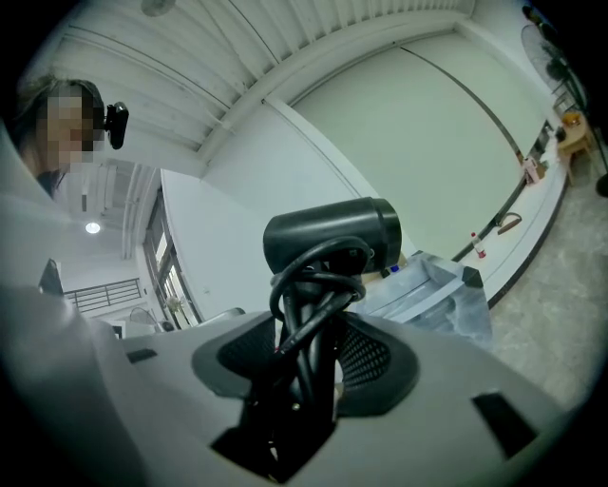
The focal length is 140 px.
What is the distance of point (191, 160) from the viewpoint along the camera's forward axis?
118.9 cm

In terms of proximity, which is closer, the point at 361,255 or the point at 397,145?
the point at 361,255

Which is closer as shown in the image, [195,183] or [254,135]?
[254,135]

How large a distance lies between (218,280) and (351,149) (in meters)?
1.769

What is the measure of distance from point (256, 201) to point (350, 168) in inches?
30.30

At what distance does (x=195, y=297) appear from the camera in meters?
1.568

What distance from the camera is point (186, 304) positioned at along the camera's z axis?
87.59 inches

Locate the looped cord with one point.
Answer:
[313,276]

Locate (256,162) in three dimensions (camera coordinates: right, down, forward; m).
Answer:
(-0.425, -0.695, 1.133)

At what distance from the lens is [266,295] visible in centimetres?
114.6

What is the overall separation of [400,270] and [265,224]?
97.5 cm

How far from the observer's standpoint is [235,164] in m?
1.219

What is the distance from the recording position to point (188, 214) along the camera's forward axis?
1.532 meters

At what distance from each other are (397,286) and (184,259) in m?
2.313

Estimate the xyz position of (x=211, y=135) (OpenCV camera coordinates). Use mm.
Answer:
(-1035, -1177, 1215)

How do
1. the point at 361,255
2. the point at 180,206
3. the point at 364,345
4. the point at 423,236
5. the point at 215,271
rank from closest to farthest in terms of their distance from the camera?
1. the point at 364,345
2. the point at 361,255
3. the point at 423,236
4. the point at 215,271
5. the point at 180,206

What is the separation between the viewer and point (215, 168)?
132.7 cm

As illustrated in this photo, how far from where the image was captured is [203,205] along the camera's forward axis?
1.404 meters
